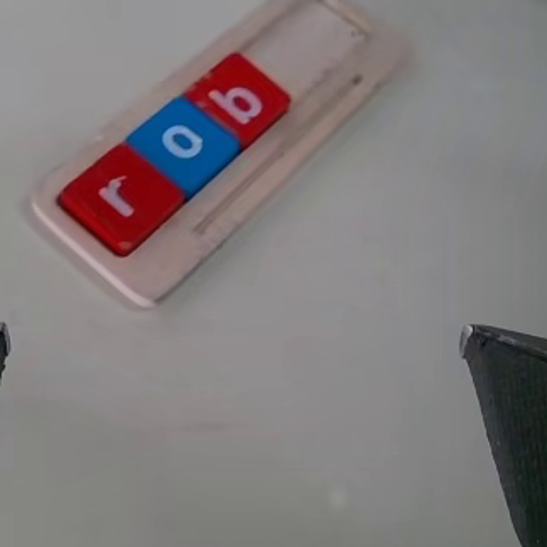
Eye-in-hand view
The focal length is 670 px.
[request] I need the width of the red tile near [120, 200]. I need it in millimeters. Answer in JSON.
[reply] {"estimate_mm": 31}
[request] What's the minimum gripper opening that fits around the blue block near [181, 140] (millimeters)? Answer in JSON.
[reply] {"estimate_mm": 31}
